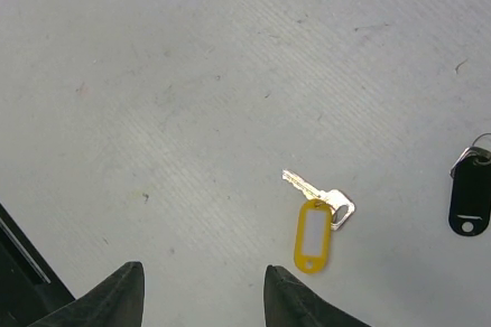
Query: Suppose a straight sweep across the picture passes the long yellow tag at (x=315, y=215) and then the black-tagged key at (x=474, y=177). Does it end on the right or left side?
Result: Right
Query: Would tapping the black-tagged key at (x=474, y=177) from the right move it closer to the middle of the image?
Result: Yes
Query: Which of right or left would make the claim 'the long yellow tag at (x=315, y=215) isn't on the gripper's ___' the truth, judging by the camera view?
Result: Left
